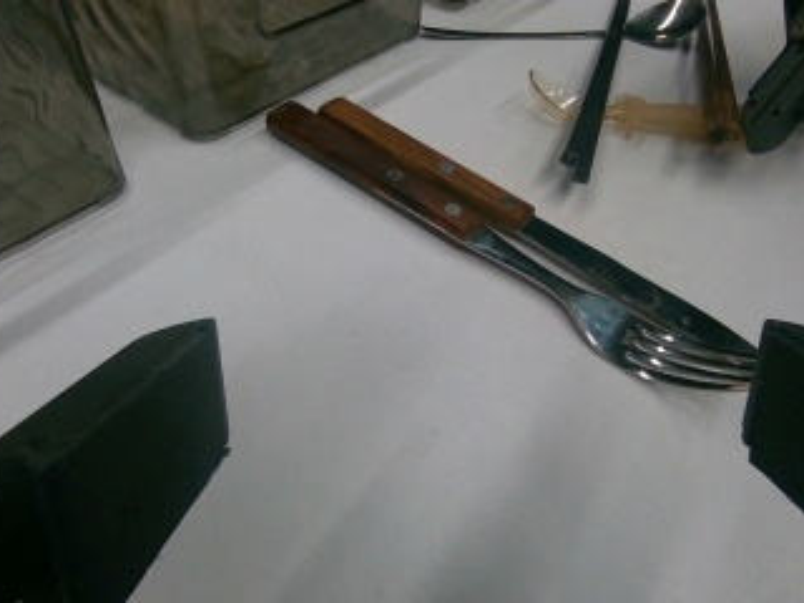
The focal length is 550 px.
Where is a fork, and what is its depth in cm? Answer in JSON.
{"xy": [639, 345], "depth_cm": 17.5}
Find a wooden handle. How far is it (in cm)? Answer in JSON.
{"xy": [481, 194], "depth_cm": 20.2}
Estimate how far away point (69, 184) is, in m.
0.172
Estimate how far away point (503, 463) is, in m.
0.148
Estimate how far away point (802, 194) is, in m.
0.251
